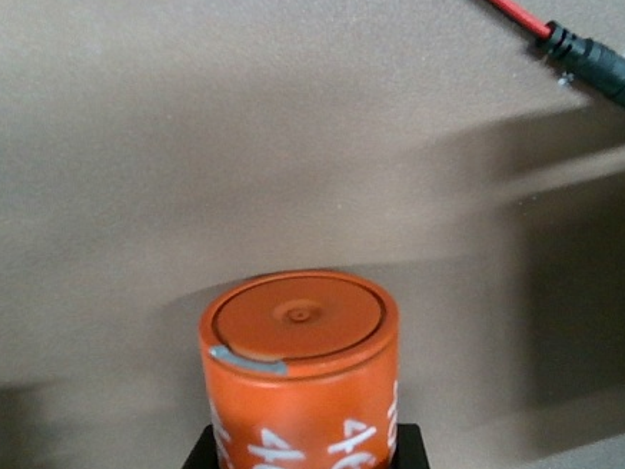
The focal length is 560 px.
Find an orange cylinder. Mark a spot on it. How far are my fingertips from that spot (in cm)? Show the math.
Where the fingertips would meet: at (313, 454), depth ≈ 16.4 cm
Orange cylinder: at (296, 345), depth ≈ 11.9 cm
Ahead = object depth - fingertip depth = 11.9 - 16.4 = -4.5 cm
Right of the fingertips ≈ -0.1 cm
Down from the fingertips ≈ -4.1 cm
Straight-line distance = √(ahead² + right² + down²) = √((-4.5)² + (-0.1)² + (-4.1)²) = 6.1 cm
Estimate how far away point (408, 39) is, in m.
0.131
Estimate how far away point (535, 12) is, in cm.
13.3
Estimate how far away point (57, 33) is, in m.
0.118
